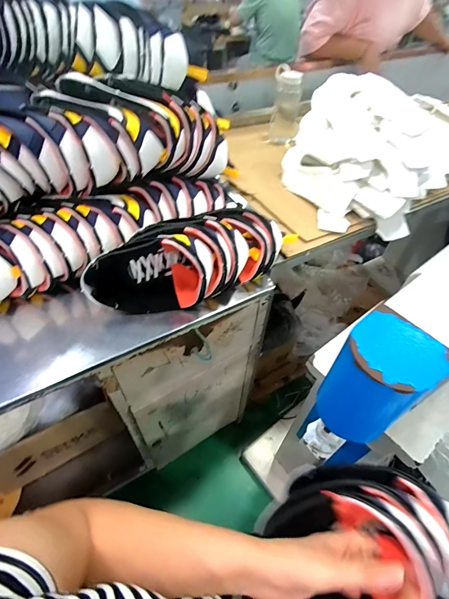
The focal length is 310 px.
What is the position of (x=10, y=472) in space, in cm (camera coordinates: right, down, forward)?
(-61.7, 49.7, 90.5)

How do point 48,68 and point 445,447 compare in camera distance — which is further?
point 445,447

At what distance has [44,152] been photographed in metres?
0.48

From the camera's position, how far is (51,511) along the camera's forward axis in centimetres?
31.2

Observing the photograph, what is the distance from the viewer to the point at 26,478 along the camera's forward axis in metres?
0.98

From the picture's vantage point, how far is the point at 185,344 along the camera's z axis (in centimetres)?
64.1

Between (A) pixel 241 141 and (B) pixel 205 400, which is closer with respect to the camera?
(B) pixel 205 400

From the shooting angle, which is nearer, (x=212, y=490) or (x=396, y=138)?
(x=396, y=138)

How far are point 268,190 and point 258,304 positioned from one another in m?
0.35

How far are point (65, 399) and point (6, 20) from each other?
0.89 meters

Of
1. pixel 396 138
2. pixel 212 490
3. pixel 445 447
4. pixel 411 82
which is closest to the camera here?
pixel 396 138

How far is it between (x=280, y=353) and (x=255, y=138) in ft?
2.71

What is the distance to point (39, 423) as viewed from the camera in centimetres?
92.9

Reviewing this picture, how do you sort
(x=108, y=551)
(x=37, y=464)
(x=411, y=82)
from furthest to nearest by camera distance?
(x=411, y=82), (x=37, y=464), (x=108, y=551)

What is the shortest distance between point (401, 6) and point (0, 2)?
150.9 centimetres

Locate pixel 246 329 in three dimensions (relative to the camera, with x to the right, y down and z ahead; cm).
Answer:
(5.1, 6.9, 73.5)

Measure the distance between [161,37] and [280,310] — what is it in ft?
2.73

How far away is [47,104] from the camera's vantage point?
0.50 meters

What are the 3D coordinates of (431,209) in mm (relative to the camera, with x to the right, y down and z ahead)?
(963, -417, 1461)

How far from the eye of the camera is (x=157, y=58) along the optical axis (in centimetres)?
62.3

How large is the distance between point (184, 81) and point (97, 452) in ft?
3.90

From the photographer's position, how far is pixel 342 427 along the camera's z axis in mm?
401

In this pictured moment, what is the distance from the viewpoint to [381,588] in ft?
0.91
